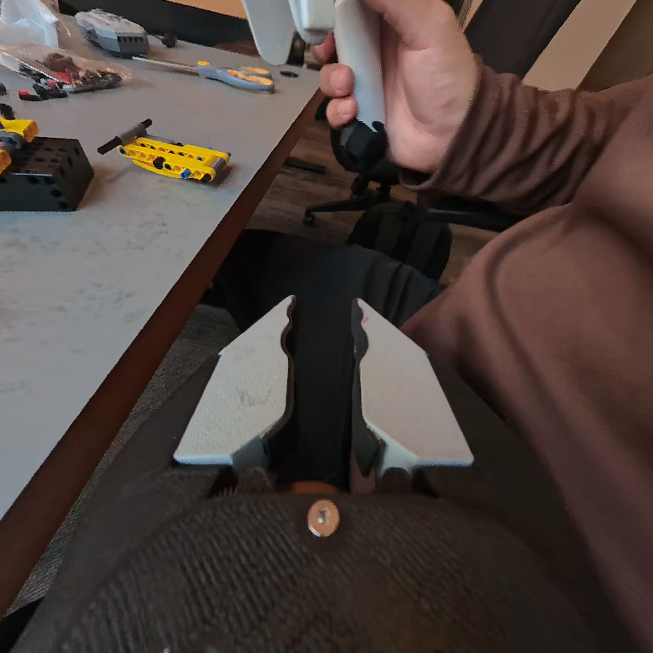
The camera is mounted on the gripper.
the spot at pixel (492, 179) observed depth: 23 centimeters
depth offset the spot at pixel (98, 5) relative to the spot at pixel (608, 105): 33 centimeters
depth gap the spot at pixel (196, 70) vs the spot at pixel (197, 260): 23 centimeters
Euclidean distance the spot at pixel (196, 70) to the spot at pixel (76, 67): 15 centimeters
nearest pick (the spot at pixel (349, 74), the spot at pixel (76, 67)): the spot at pixel (349, 74)
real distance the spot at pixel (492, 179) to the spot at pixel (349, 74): 14 centimeters
